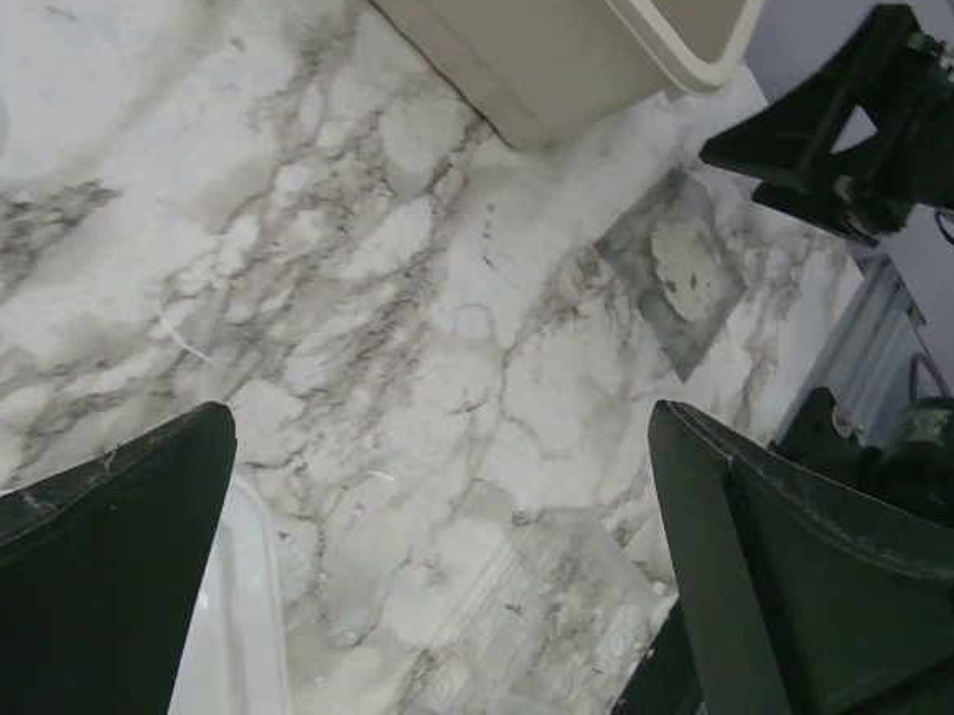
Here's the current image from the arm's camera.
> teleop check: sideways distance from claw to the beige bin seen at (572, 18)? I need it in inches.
2.2 inches right.
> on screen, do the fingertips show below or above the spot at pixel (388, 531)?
Above.
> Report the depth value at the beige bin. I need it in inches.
13.7 inches.
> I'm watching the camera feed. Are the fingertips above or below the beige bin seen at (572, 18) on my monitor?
Below.
